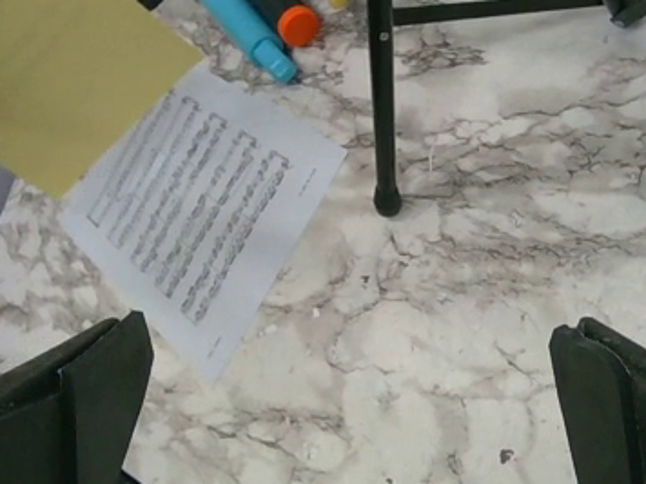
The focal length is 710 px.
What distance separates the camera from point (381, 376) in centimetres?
46.3

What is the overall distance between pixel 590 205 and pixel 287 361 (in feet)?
0.781

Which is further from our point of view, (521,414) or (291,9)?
(291,9)

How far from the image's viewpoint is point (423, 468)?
1.405ft

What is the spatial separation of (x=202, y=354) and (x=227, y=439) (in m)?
0.074

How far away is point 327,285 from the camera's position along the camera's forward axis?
0.511 meters

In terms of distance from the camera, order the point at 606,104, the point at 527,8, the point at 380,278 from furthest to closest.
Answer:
the point at 380,278, the point at 606,104, the point at 527,8

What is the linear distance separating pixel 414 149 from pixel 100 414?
0.393m

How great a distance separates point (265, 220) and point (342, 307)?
4.29 inches

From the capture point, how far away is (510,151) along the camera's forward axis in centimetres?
44.8

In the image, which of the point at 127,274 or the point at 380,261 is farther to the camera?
the point at 127,274

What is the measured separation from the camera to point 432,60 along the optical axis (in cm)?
50.4

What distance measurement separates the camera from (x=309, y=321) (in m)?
0.512

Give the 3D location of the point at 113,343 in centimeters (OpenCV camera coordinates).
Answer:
(-3.8, 1.9, 13.3)

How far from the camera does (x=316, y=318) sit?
0.509 m

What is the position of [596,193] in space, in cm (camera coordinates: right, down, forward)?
(16.0, -2.9, 40.5)

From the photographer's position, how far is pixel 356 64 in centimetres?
54.9

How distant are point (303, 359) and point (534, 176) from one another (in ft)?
0.669

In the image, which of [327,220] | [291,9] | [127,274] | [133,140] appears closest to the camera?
[327,220]

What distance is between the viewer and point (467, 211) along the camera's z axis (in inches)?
17.93

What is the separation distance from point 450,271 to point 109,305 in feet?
1.141

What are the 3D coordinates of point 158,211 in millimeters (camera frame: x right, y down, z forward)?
(-146, -28, 651)

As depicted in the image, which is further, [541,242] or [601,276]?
[541,242]
